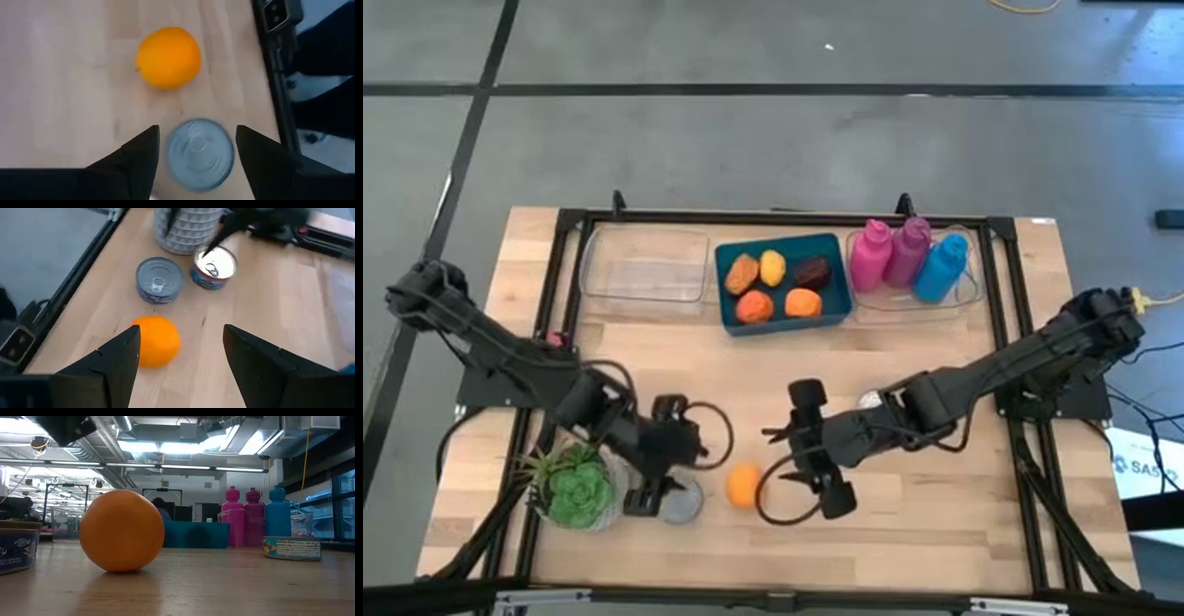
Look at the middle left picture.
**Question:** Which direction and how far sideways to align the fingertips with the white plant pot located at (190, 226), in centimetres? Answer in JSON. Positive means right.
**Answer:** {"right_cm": 3}

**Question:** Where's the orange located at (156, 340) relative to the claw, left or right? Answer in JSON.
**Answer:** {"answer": "left"}

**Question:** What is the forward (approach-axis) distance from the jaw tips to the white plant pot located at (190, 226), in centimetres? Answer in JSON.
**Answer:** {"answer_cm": 28}

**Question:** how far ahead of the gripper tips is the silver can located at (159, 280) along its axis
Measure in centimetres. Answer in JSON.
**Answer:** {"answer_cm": 23}

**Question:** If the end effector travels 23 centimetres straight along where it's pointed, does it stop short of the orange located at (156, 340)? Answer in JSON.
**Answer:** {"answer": false}

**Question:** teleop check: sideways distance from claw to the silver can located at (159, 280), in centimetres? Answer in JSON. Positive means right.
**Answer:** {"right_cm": -2}

